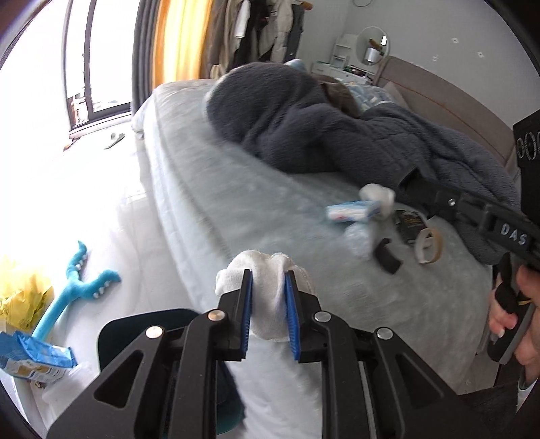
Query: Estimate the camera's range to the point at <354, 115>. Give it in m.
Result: 0.532
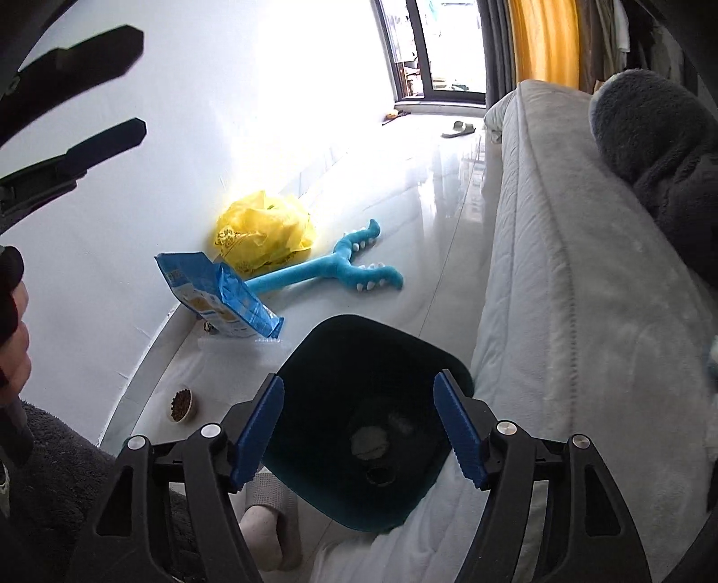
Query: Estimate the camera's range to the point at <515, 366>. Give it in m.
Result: 0.160
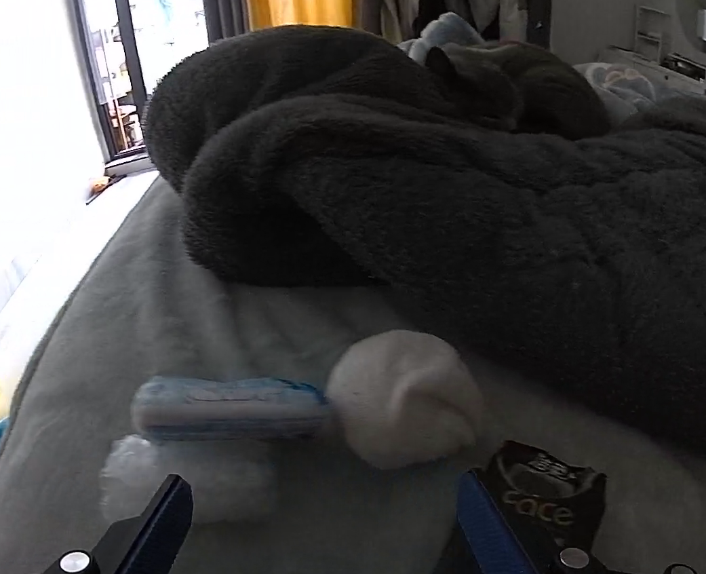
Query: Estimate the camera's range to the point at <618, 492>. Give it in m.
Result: 0.151
